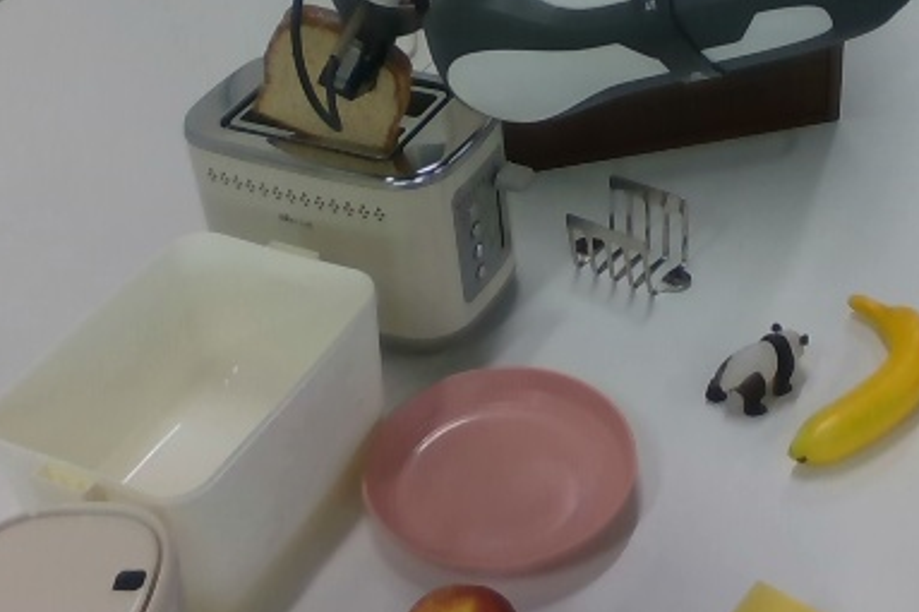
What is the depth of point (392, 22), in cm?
92.4
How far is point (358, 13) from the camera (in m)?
0.923
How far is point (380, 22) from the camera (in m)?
0.924
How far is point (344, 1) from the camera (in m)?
0.924
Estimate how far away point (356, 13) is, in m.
0.925
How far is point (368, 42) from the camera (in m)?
0.951
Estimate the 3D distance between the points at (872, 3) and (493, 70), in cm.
19.3
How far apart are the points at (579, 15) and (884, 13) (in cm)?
14.7
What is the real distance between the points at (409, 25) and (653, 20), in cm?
26.7
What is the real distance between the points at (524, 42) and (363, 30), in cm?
22.6
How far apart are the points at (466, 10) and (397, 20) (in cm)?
18.3
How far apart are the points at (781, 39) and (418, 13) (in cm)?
29.3
